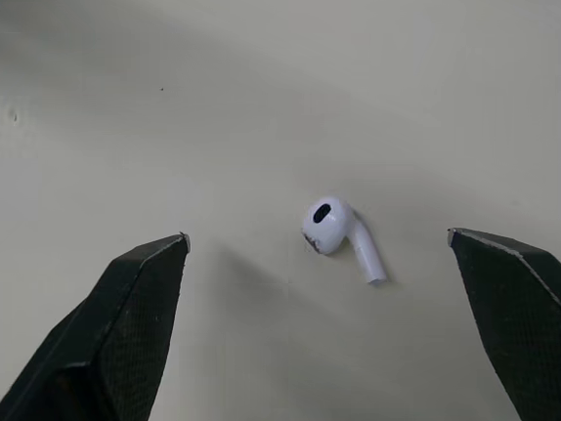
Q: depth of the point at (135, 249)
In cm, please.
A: 8.5 centimeters
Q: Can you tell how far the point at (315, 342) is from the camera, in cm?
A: 10.3 centimeters
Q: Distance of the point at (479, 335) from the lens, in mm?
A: 96 millimeters
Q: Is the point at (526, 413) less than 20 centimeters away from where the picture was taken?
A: yes
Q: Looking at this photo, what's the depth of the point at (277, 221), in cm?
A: 11.8 centimeters
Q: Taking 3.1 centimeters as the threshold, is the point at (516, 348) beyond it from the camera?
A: yes
